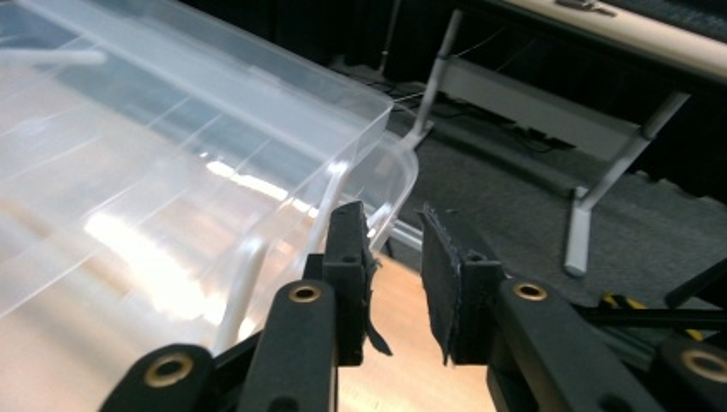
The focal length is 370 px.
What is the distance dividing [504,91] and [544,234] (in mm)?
564

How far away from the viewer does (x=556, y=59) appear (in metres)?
1.50

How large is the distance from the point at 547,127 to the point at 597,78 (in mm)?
318

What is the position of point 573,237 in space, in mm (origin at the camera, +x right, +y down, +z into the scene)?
(786, 118, 1384)

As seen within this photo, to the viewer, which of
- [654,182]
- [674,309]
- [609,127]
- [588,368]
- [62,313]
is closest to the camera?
[588,368]

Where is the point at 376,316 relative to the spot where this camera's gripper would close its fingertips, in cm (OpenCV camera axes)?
(0.4, 9.4, 22.8)

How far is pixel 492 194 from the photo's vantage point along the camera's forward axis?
59.97 inches

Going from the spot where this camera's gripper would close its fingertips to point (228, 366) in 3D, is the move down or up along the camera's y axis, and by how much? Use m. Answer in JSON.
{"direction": "down", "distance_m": 0.020}

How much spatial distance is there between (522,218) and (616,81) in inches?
26.05

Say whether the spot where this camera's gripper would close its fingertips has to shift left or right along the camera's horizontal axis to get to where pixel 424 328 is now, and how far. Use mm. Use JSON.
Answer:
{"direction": "right", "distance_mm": 47}

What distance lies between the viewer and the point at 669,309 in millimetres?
1024

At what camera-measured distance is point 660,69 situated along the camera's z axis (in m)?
0.72

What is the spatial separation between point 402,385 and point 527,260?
3.793ft

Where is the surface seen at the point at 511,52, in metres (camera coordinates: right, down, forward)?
(0.620, -0.639, 1.543)

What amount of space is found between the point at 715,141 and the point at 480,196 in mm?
1047

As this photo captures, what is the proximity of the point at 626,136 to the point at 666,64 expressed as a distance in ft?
2.25

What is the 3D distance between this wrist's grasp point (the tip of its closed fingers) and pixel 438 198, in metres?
1.37

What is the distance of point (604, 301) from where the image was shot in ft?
4.03

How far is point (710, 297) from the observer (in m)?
1.01

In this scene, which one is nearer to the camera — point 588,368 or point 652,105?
point 588,368

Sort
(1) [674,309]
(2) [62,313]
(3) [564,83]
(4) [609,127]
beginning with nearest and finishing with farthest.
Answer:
(2) [62,313]
(1) [674,309]
(4) [609,127]
(3) [564,83]

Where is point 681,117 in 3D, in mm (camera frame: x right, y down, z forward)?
(1349, -374, 1565)

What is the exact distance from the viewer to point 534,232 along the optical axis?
55.74 inches

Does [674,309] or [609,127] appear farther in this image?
[609,127]

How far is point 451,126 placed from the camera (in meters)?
1.82

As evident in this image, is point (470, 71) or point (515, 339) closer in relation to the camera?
point (515, 339)

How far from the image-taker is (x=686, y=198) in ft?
5.71
